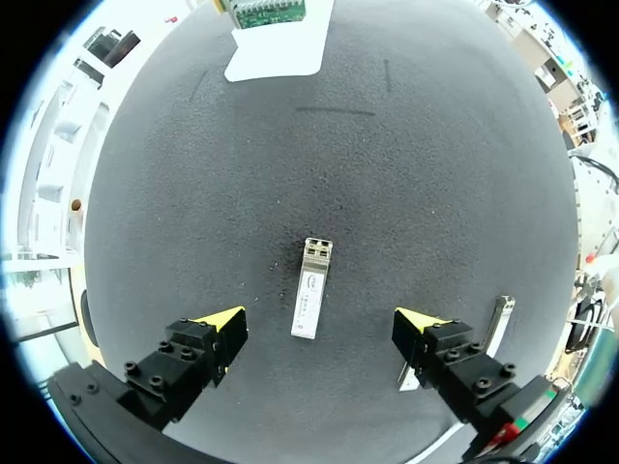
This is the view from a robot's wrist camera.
[INFO] Euclidean the small silver rectangular optical module at pixel x=309, y=290–the black table mat at pixel x=407, y=174: 9 centimeters
